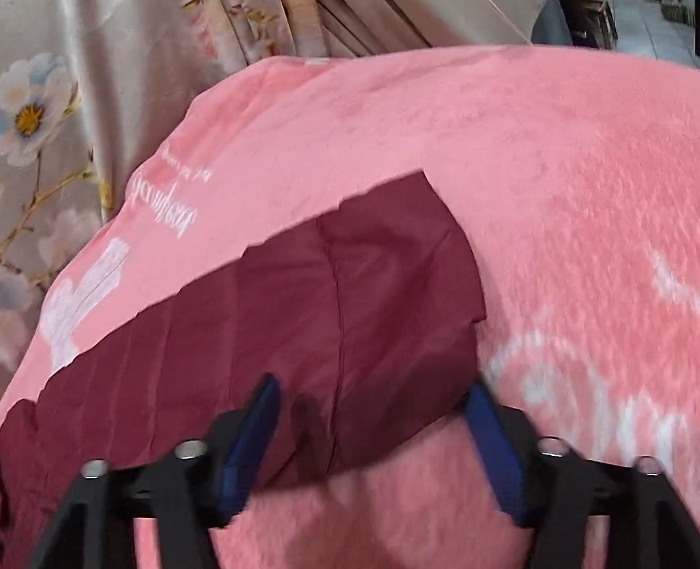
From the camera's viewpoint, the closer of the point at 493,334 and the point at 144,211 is the point at 493,334.
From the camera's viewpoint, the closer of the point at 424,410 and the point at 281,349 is the point at 424,410.
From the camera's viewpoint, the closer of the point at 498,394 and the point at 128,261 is the point at 498,394.
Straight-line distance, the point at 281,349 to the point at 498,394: 8.8 centimeters.
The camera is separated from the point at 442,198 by 14.8 centimeters.
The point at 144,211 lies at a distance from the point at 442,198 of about 45.7 centimeters.
